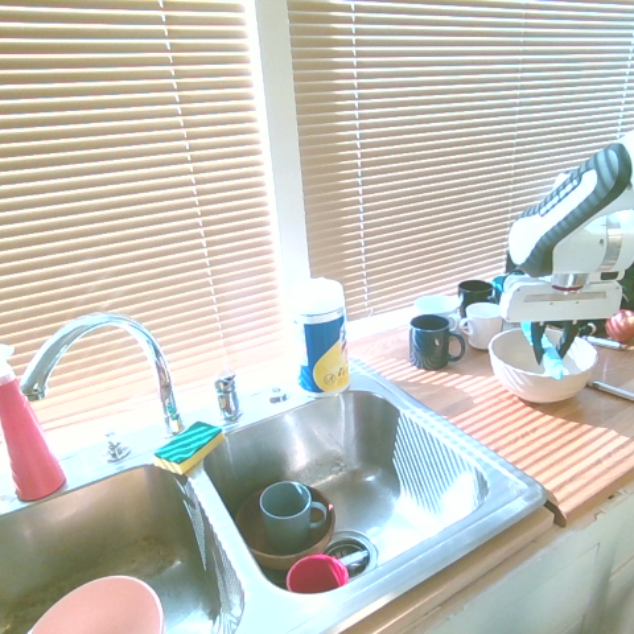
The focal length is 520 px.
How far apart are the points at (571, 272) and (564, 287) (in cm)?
12.7
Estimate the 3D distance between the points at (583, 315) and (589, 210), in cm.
34.4
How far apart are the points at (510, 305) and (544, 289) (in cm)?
6.0
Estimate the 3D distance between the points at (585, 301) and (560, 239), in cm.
26.1
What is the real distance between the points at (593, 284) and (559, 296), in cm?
5.5
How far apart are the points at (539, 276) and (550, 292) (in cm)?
15.0
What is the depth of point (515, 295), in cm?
86.9
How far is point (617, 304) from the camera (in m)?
0.878
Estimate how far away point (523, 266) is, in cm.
72.9
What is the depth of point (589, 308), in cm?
88.4
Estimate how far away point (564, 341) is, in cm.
93.3
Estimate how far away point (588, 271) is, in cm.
73.1
